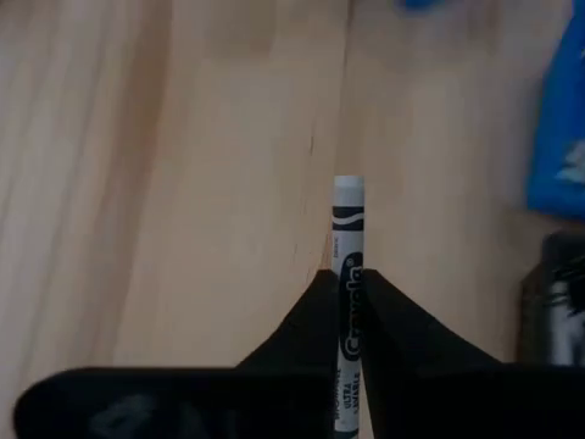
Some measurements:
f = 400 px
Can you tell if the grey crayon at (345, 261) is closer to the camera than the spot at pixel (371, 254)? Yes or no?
Yes
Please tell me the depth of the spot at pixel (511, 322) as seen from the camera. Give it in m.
The depth is 0.194 metres.
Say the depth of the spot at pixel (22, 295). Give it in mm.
235 millimetres or so.
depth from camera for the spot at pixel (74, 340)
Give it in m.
Estimated at 0.224 metres.
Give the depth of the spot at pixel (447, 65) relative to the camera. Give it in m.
I'd estimate 0.230 metres.
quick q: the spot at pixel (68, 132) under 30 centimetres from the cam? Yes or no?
Yes
